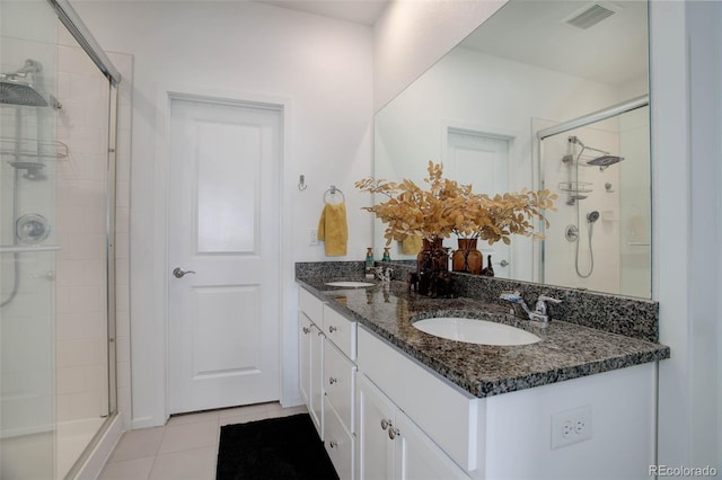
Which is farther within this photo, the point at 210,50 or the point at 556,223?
the point at 210,50

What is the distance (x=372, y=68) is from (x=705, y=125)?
208 cm

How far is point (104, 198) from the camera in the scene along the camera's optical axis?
1.91 metres

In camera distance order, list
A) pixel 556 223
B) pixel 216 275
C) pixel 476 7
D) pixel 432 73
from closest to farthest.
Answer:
pixel 556 223 → pixel 476 7 → pixel 432 73 → pixel 216 275

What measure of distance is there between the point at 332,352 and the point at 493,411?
3.11 ft

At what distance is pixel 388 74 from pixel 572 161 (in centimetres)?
153

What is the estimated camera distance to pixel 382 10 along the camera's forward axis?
2.32 meters

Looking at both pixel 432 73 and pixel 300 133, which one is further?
pixel 300 133

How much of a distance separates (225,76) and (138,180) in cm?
84

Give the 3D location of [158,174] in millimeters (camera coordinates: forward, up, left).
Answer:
(2037, 389, 1194)

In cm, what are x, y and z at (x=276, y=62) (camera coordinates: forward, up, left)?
(228, 117, 56)

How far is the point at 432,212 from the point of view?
143 cm

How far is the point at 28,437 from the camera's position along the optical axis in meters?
1.23

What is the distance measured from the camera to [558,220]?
45.8 inches

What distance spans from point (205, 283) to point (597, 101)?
2.16 meters

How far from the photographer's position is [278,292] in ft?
7.61

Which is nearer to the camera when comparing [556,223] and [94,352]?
[556,223]

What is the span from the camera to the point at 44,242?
1331mm

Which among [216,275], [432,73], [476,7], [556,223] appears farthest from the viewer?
[216,275]

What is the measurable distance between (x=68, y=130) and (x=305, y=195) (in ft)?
4.22

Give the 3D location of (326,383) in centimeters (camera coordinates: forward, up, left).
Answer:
(160, -66, 16)

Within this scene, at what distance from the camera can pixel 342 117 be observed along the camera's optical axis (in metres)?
2.43

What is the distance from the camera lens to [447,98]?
5.68 feet
